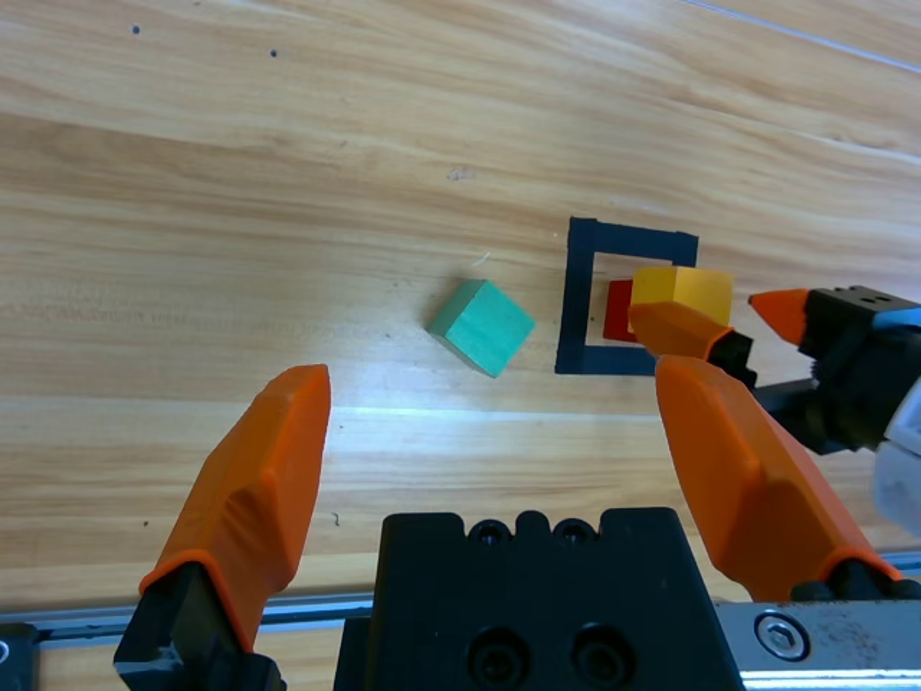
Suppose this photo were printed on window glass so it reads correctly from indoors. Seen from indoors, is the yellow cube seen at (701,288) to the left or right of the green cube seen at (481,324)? Right.
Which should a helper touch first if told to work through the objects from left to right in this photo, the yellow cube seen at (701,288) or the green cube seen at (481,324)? The green cube.
